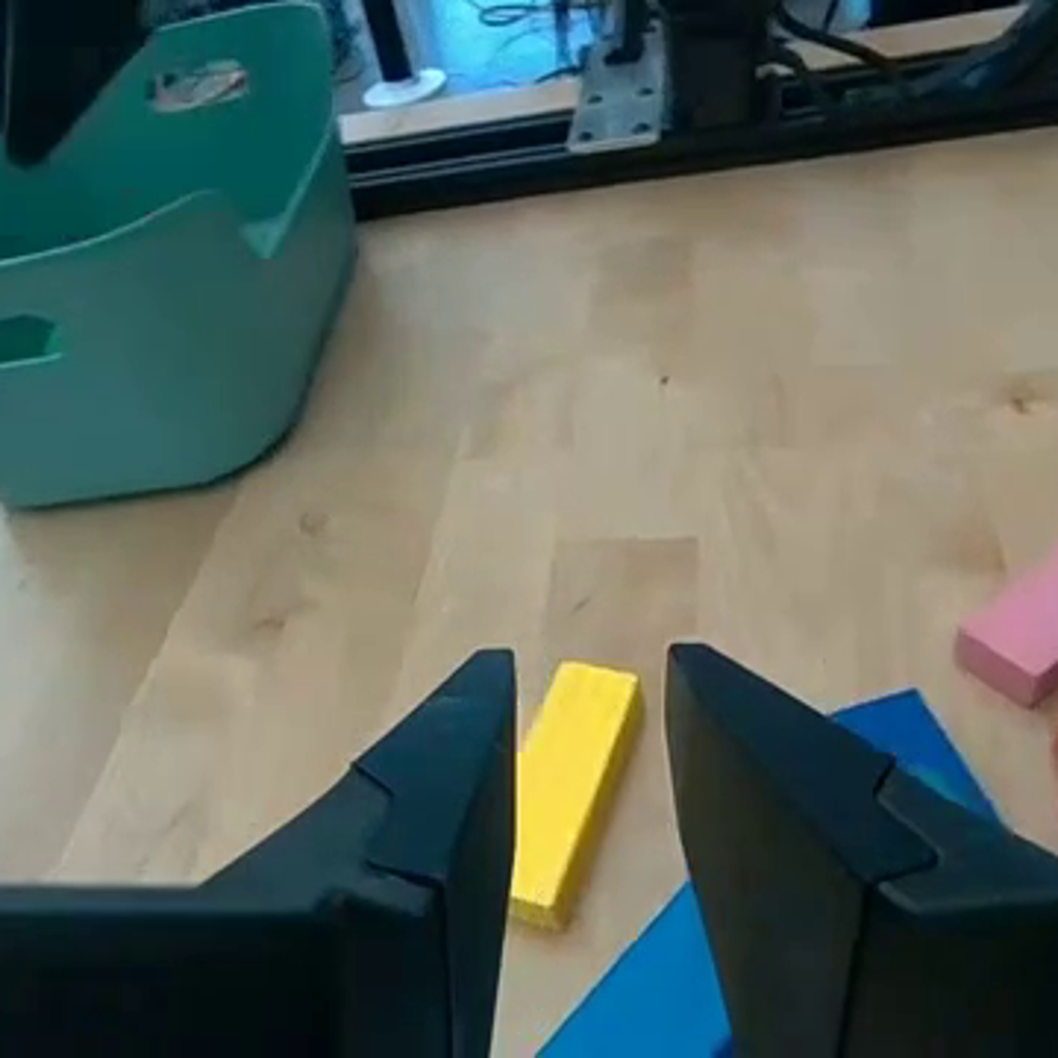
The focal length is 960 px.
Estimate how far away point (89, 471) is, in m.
0.393
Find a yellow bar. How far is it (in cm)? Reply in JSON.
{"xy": [577, 777], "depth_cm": 25.2}
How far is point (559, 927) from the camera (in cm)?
23.5
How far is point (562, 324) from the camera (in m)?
0.439
